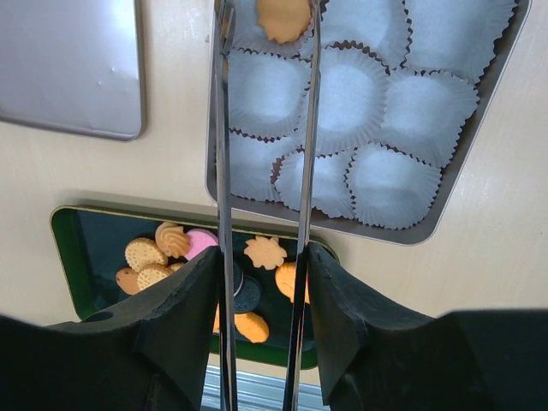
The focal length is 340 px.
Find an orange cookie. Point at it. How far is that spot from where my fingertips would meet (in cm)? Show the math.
Where the fingertips would meet: pixel (263, 252), depth ≈ 14.9 cm
Orange cookie: pixel (263, 250), depth ≈ 33.4 cm
Forward = object depth − fingertip depth = 33.4 − 14.9 = 18.5 cm
Right of the fingertips ≈ -0.7 cm
Down from the fingertips ≈ 2.2 cm
Distance = √(forward² + right² + down²) = √(18.5² + (-0.7)² + 2.2²) = 18.6 cm
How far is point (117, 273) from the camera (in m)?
0.398
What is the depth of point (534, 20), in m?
0.231
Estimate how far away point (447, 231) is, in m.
0.312
